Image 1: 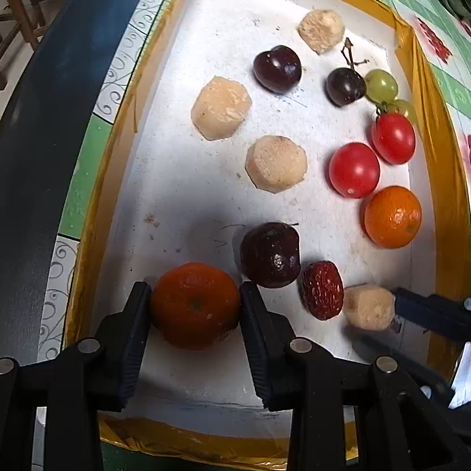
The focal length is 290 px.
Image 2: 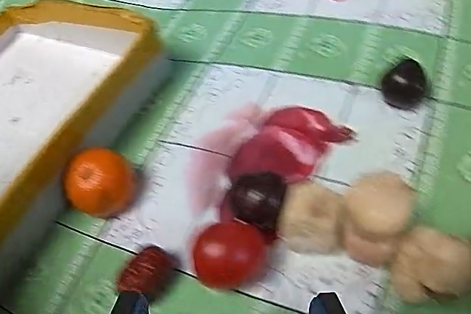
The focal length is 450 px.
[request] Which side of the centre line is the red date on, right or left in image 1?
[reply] right
